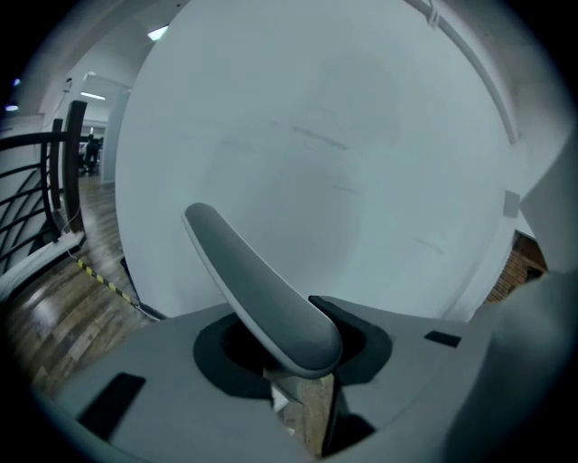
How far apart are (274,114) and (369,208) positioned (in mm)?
331

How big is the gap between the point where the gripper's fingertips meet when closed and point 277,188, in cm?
25.4

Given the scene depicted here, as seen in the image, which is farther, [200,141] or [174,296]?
[174,296]

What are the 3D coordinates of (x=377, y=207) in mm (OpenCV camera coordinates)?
(239, -63, 335)

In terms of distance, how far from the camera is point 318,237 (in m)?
0.359

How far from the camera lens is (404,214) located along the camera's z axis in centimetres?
34.4

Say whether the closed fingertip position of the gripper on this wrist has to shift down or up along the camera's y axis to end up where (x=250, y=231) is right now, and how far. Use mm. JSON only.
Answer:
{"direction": "up", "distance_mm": 50}

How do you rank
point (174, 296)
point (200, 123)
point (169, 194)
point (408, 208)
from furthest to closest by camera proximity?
1. point (174, 296)
2. point (408, 208)
3. point (169, 194)
4. point (200, 123)

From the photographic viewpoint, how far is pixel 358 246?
37.6cm

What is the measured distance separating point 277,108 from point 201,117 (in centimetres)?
18.1

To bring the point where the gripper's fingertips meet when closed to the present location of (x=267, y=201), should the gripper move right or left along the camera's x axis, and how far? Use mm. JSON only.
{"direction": "left", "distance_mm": 60}

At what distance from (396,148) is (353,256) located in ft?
1.082

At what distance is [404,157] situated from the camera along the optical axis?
0.932 ft

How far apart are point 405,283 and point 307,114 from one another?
68.6cm

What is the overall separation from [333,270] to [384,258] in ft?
0.593

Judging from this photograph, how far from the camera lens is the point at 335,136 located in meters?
0.270

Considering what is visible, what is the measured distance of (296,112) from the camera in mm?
248

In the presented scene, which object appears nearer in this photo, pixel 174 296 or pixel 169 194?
pixel 169 194

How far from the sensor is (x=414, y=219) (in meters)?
0.350

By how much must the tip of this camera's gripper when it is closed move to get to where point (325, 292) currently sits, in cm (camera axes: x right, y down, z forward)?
(11.4, 15.8, 32.4)

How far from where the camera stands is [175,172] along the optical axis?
0.899 ft

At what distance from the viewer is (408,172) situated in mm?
298

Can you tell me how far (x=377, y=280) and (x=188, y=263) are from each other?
2.130 ft

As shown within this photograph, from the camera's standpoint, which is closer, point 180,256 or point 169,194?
point 169,194

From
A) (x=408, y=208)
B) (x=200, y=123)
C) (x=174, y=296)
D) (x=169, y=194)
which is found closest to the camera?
(x=200, y=123)

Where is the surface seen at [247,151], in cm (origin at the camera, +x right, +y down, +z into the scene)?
(-9.4, -17.8, 27.6)

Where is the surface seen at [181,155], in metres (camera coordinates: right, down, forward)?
(-0.267, -0.187, 0.261)
